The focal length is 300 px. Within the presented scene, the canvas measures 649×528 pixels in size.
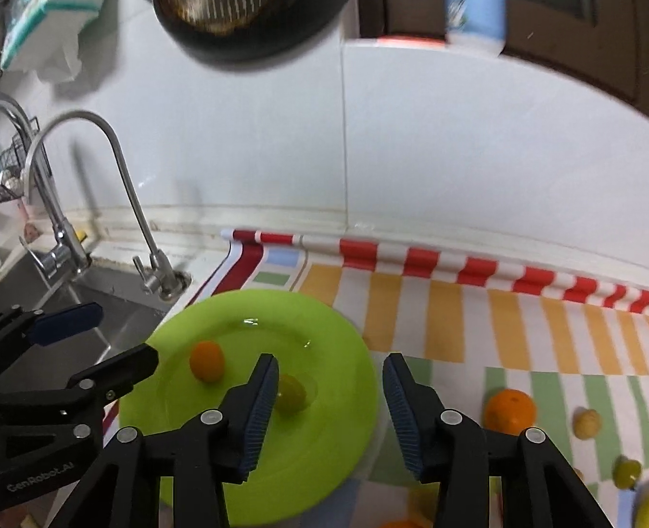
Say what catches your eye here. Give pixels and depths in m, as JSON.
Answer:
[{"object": "striped cloth", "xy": [471, 316], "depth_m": 0.274}]

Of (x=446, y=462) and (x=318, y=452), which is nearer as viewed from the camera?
(x=446, y=462)

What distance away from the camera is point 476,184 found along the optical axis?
10.43 inches

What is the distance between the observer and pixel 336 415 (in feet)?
0.636

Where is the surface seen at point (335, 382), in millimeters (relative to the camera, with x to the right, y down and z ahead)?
(8, 91, 217)

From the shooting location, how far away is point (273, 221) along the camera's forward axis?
35.8 centimetres

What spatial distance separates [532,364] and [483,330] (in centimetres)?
6.3

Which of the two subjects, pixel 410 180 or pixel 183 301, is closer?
pixel 410 180

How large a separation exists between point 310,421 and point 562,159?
336mm

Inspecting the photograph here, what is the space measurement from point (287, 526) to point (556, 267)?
1.186 ft

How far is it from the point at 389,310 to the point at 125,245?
1.495 feet

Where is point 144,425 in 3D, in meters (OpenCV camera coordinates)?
(-0.147, 0.128, 0.181)

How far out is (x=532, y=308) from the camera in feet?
0.892

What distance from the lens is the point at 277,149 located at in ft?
1.000

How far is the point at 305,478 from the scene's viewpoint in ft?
0.511

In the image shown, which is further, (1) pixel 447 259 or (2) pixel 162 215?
(2) pixel 162 215

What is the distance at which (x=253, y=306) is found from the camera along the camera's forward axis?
0.284 m

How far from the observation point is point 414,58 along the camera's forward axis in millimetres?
210
